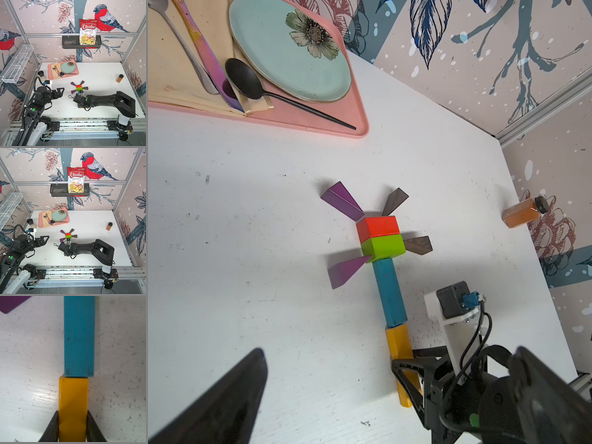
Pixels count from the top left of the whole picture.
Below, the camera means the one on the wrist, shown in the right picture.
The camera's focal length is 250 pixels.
* **the blue bar at (390, 294) left-right offset (millimeters):** 4 to the right
* **measured fingertip distance to the yellow bar at (398, 343) (millimeters):** 274
* **camera depth of the blue bar at (390, 294) (millimeters):** 367
